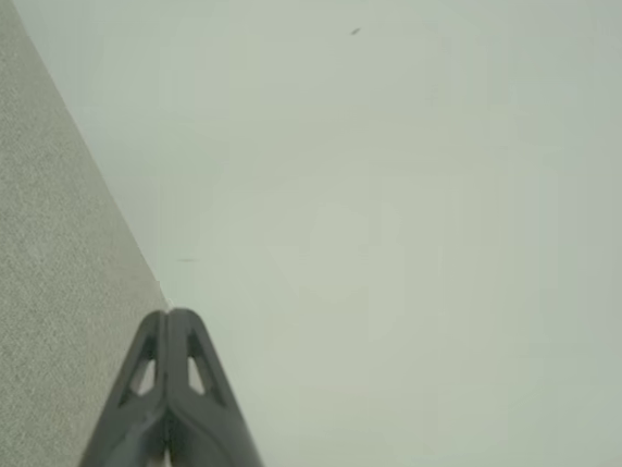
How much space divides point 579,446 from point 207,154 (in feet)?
2.296

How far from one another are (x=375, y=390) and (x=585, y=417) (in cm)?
31.1

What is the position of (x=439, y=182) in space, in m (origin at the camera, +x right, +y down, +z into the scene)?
(0.134, -0.054, 0.650)

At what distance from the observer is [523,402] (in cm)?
80.5

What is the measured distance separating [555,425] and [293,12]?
67.1 centimetres

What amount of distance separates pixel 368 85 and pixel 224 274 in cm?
25.4

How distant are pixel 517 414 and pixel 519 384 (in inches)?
2.10

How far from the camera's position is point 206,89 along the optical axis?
0.557m

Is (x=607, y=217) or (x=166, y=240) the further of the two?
(x=607, y=217)

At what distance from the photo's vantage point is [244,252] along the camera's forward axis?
0.634 m

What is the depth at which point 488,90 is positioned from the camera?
0.622 m

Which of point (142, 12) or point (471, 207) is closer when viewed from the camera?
point (142, 12)

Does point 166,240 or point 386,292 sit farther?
point 386,292

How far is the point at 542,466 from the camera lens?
2.833 ft

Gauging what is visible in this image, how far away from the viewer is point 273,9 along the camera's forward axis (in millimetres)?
546

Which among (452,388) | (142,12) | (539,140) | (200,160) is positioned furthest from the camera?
(452,388)

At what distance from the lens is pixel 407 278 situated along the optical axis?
691mm

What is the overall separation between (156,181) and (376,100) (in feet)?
0.800

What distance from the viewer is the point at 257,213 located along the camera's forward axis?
0.620 m

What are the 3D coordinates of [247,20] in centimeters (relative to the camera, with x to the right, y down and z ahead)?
(-6.4, -20.7, 54.5)

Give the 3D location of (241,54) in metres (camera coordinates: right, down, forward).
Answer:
(-0.071, -0.178, 0.555)

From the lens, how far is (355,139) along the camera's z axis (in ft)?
2.010

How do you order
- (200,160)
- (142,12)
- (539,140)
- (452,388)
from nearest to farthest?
(142,12) < (200,160) < (539,140) < (452,388)
